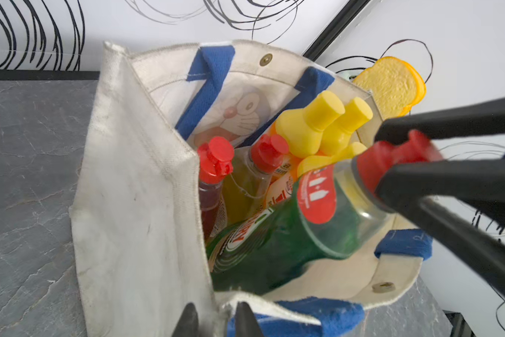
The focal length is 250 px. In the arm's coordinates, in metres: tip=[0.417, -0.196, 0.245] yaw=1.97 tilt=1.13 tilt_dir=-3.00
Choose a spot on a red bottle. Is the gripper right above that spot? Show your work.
Red bottle: at (215, 151)
Going straight down, the gripper lands at: (216, 310)
Offset right in the picture ≈ 0.017 m
Offset up in the picture ≈ 0.100 m
Picture right, in the arm's axes = (cos(yaw), sin(yaw)) = (cos(1.97), sin(1.97)) = (-0.389, 0.921)
Picture up, in the arm's axes = (-sin(yaw), cos(yaw)) = (-0.921, -0.389)
Move = offset right × picture right + offset up × picture up = 0.017 × (-0.389, 0.921) + 0.100 × (-0.921, -0.389) = (-0.099, -0.023) m
Goal = tip + move = (0.417, -0.196) + (-0.099, -0.023) = (0.318, -0.219) m
Distance to move = √((-0.099)² + (-0.023)²) = 0.102 m
Lined up (within 0.02 m)? 0.102 ≥ 0.02, so no
